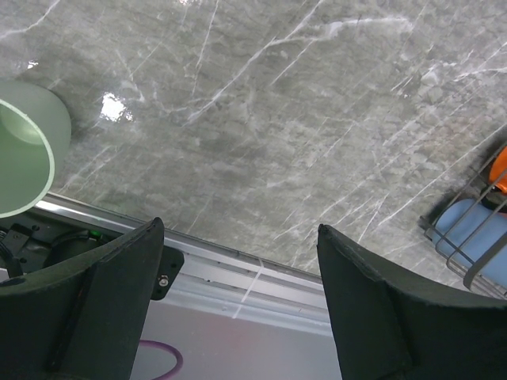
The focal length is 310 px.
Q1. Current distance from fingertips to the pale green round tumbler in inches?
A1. 5.4 in.

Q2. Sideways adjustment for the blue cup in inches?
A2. Right by 12.5 in.

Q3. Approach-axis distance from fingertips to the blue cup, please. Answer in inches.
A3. 5.5 in.

